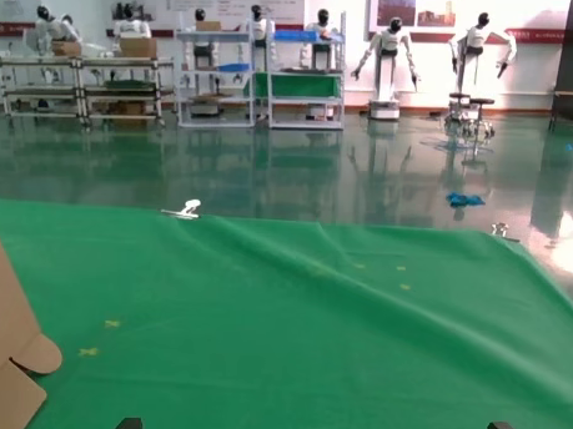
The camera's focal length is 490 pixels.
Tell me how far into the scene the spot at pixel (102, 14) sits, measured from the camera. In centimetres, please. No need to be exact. 607 centimetres
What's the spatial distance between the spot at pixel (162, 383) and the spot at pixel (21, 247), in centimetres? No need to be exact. 43 centimetres
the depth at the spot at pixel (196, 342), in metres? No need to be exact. 0.53 metres
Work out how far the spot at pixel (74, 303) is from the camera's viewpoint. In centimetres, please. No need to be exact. 60 centimetres
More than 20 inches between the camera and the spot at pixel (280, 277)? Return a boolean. True
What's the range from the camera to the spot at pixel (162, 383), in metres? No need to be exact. 0.46 metres
